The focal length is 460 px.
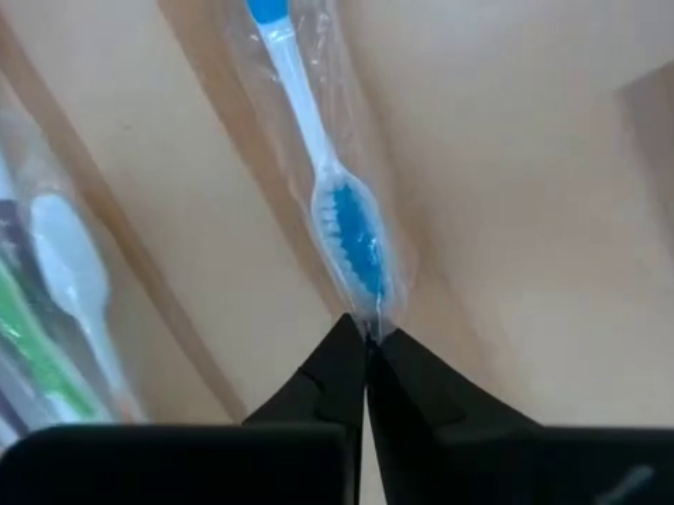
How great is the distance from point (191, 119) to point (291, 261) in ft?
0.147

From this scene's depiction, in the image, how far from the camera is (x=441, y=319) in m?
0.130

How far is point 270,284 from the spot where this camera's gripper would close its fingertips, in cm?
3.2

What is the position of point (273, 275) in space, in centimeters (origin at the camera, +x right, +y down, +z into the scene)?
(-1.8, 0.6, 12.6)

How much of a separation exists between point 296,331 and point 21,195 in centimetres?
8.3

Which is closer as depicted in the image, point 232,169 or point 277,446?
point 277,446

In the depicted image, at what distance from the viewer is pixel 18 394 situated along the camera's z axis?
121 millimetres

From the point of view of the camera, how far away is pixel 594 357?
0.437 ft

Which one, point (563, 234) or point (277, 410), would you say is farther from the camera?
point (563, 234)

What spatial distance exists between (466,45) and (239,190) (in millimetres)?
66

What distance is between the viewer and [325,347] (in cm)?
8.4

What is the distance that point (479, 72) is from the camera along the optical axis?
0.363ft

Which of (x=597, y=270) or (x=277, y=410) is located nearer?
(x=277, y=410)

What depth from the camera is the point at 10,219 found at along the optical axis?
11.8cm

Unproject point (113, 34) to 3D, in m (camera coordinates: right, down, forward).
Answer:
(-0.054, -0.053, 0.108)

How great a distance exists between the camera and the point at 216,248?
0.407 feet

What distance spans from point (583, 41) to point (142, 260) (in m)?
0.125

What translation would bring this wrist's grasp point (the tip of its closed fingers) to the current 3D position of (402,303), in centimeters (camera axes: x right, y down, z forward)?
(1.2, -0.4, 1.9)

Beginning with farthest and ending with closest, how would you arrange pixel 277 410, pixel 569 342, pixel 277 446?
1. pixel 569 342
2. pixel 277 410
3. pixel 277 446

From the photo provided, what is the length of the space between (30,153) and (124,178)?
0.025m

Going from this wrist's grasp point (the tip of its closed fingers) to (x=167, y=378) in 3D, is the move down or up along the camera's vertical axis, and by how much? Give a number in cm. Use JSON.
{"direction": "down", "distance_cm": 1.9}

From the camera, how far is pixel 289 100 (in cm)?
11.0

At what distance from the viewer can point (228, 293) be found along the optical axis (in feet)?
0.420

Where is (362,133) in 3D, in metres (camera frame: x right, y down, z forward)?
(0.006, -0.030, 0.115)

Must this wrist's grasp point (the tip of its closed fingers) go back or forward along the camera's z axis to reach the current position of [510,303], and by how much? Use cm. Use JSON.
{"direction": "forward", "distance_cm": 1.9}

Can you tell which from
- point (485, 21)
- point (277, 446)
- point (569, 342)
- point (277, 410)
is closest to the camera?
point (277, 446)

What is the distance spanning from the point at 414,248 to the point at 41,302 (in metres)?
0.101
